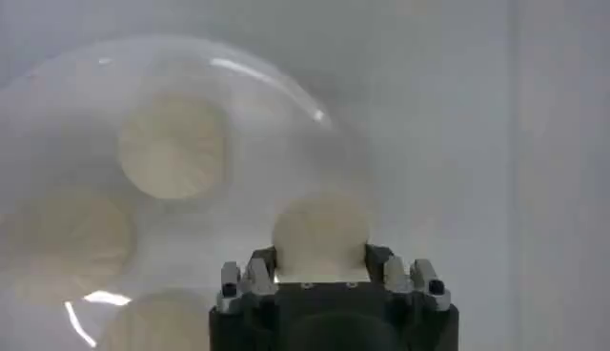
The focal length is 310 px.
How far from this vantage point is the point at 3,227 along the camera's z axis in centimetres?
20.1

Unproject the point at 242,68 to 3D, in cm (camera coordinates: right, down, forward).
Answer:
(-4.9, -8.4, 23.4)

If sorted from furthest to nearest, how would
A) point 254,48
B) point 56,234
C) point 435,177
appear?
point 435,177 → point 254,48 → point 56,234

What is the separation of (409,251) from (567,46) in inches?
10.16

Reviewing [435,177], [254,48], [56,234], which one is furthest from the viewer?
[435,177]

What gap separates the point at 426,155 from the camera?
0.942 feet

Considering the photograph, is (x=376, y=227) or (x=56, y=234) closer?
(x=56, y=234)

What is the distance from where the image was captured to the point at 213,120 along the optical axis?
23.6 centimetres

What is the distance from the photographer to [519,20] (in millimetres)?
320

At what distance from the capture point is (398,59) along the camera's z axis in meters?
0.284

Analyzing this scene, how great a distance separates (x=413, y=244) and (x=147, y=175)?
22.7 cm

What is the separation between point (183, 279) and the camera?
0.229 meters

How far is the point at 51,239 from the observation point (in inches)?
8.14

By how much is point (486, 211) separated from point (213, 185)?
0.258 metres

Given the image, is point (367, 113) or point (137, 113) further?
point (367, 113)

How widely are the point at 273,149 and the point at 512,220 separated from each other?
25.1 cm

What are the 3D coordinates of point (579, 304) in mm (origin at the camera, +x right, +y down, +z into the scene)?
(266, 121, 300)

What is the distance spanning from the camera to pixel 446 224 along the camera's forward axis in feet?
0.953

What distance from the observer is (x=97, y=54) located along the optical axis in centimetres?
21.0

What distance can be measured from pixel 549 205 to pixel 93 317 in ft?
1.355

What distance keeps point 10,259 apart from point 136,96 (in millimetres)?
134

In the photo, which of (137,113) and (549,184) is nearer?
(137,113)

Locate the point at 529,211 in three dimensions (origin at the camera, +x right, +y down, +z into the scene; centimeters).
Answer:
(22.9, 3.2, 31.7)
